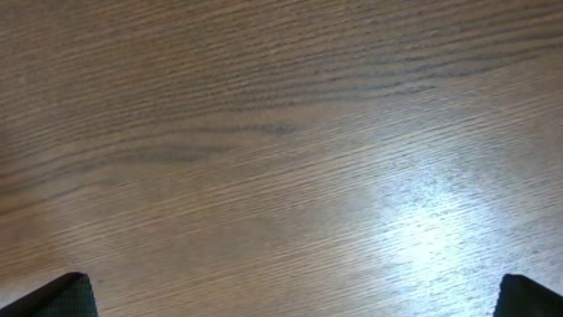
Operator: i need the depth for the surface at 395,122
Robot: Roughly 22.5 cm from the viewpoint.
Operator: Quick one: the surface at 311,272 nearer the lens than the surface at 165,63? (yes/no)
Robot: no
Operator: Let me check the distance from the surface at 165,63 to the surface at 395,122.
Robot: Straight line: 12.3 cm.
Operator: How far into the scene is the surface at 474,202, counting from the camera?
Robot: Around 24.8 cm.
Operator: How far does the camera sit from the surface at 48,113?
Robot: Maybe 20.9 cm.
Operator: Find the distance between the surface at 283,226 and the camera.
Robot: About 24.2 cm.
